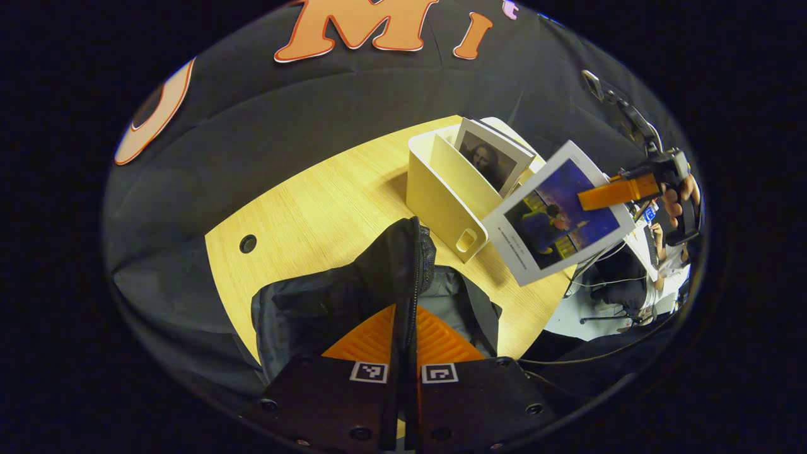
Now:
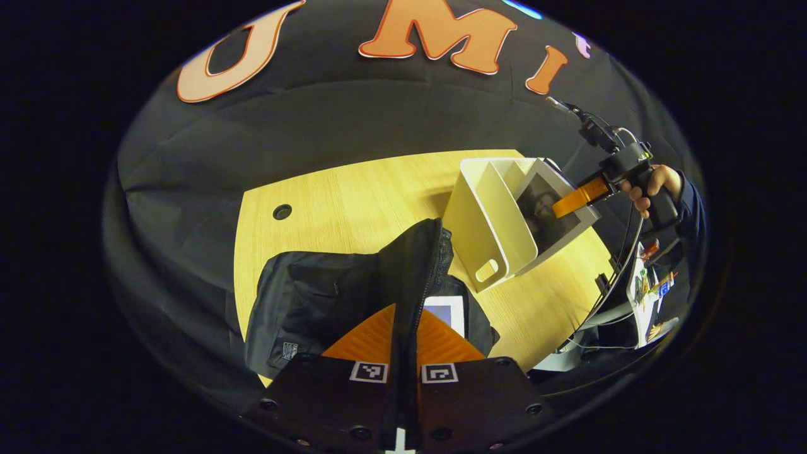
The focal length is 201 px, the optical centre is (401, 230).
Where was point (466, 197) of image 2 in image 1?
[423, 175]
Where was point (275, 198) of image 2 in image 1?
[236, 232]
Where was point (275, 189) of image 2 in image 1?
[232, 223]
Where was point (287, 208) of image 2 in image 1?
[251, 238]
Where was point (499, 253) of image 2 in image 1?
[473, 220]
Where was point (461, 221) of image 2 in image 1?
[426, 198]
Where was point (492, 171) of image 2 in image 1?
[441, 142]
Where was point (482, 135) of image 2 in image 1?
[420, 110]
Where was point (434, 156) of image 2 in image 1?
[378, 142]
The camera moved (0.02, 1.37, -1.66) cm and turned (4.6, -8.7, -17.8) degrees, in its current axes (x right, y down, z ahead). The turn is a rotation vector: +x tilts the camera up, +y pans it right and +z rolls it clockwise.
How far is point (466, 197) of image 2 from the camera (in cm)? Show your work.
Same point in image 1: (423, 175)
Lens distortion: too large to triangulate
Estimated depth ≈ 36.3 cm
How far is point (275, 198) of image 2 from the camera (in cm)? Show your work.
Same point in image 1: (236, 232)
Lens distortion: too large to triangulate
Estimated depth ≈ 51.2 cm
